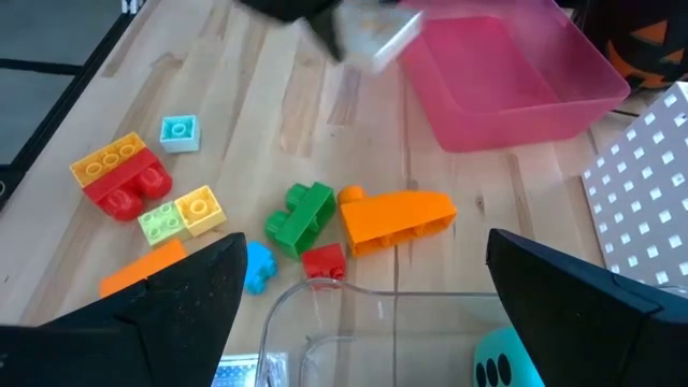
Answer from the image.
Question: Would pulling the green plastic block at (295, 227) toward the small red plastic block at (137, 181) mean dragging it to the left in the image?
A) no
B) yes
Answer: B) yes

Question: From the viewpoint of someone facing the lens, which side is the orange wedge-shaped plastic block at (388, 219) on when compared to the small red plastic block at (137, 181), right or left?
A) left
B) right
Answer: A) left

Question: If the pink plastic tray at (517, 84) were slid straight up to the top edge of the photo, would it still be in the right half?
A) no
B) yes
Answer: B) yes

